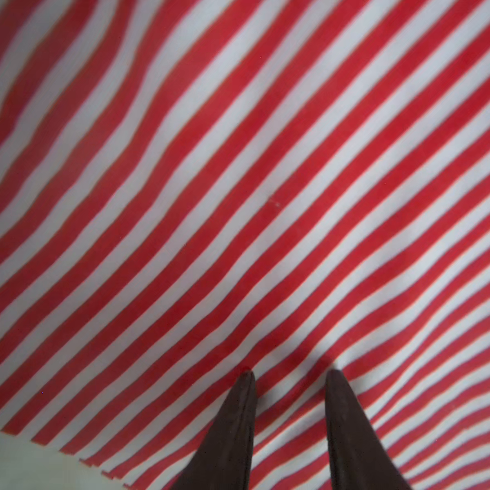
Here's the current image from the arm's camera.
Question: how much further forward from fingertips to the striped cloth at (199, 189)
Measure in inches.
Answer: 0.6 inches

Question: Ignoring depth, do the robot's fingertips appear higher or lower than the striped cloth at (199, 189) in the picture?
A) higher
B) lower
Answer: B

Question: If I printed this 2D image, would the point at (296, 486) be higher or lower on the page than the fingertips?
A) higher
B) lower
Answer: B

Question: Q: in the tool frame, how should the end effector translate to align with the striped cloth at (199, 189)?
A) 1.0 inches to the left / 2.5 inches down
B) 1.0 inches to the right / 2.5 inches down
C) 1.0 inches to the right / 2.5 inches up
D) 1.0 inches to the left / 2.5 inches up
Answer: D

